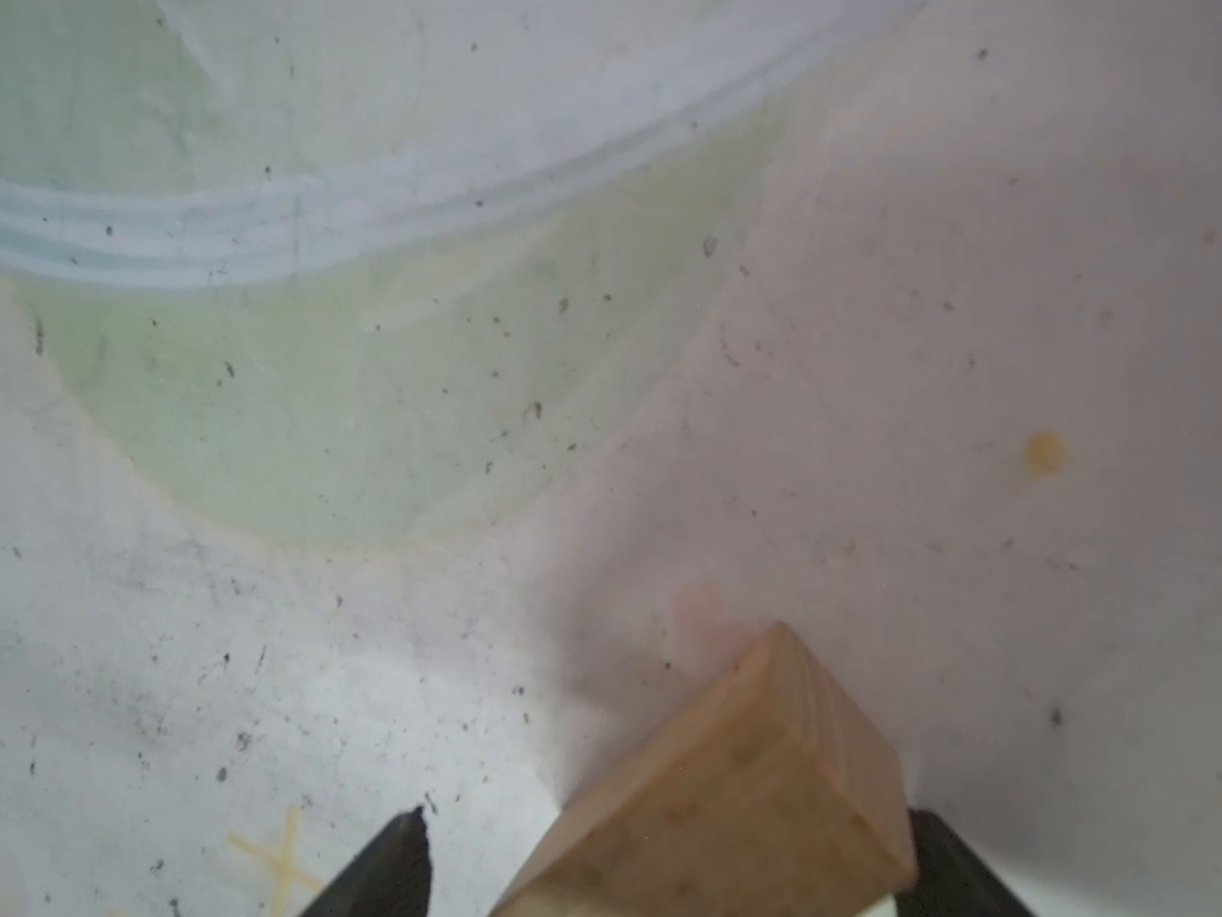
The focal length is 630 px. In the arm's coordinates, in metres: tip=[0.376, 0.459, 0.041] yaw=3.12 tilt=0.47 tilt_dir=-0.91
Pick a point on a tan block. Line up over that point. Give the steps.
Tan block: at (732, 843)
Going straight down, the gripper lands at: (656, 846)
Offset right in the image ≈ 0.012 m
Offset up in the image ≈ 0.003 m
Image right, in the arm's axes = (cos(yaw), sin(yaw)) = (cos(3.12), sin(3.12)) = (-1.000, 0.022)
Image up, in the arm's axes = (-sin(yaw), cos(yaw)) = (-0.022, -1.000)
Move = offset right × image right + offset up × image up = 0.012 × (-1.000, 0.022) + 0.003 × (-0.022, -1.000) = (-0.012, -0.003) m
Goal = tip + move = (0.376, 0.459) + (-0.012, -0.003) = (0.364, 0.456) m
Length of the move = √((-0.012)² + (-0.003)²) = 0.012 m
Already lined up (within 0.02 m)? 0.012 < 0.02, so yes
